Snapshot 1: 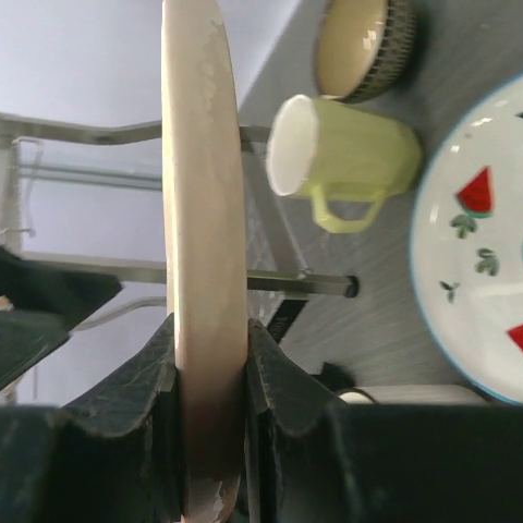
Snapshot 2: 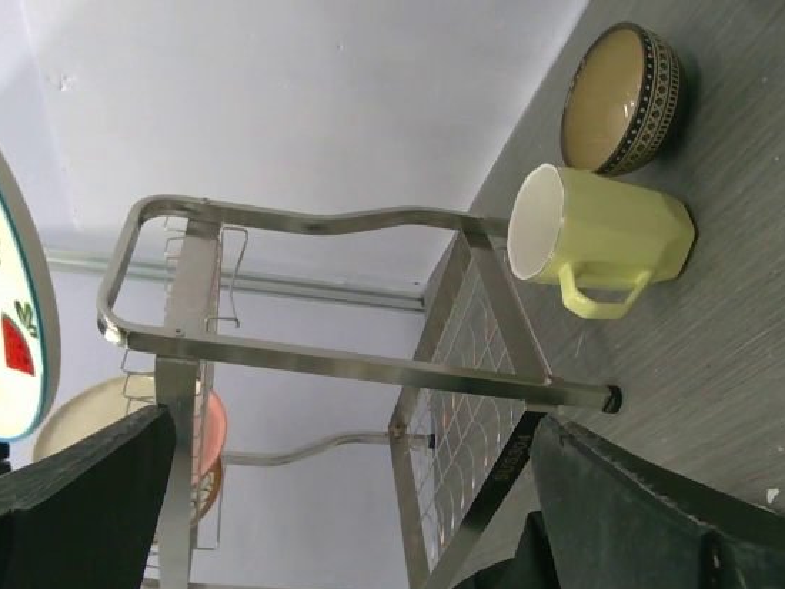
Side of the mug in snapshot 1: right.
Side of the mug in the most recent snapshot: right.
